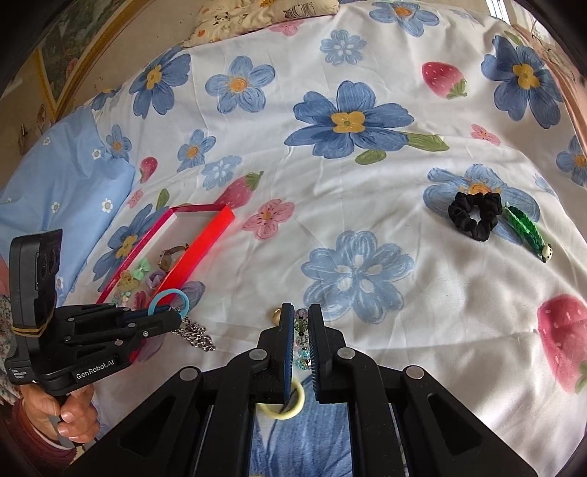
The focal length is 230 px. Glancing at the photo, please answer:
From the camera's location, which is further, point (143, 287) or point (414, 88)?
point (414, 88)

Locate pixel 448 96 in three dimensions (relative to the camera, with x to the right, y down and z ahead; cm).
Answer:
(35.6, -36.5, 34.8)

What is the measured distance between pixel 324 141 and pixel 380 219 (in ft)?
0.880

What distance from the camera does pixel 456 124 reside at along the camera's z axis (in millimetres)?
335

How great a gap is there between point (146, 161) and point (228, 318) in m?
0.728

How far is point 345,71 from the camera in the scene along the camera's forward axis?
0.400 m

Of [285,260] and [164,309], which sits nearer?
[164,309]

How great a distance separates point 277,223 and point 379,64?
46.0cm

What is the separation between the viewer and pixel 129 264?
14.81 inches

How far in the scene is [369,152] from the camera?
0.356 meters

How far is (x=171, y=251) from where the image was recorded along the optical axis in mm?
347

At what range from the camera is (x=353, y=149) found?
14.93 inches

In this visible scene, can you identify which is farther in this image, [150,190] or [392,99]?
[150,190]

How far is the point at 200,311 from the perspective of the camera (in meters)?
0.238

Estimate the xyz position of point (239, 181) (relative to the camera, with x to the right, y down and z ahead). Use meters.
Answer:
(-0.121, -0.143, 0.438)

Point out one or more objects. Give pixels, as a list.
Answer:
- silver metal chain (194, 336)

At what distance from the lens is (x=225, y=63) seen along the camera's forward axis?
0.406 metres

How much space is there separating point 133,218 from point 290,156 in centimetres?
49.0
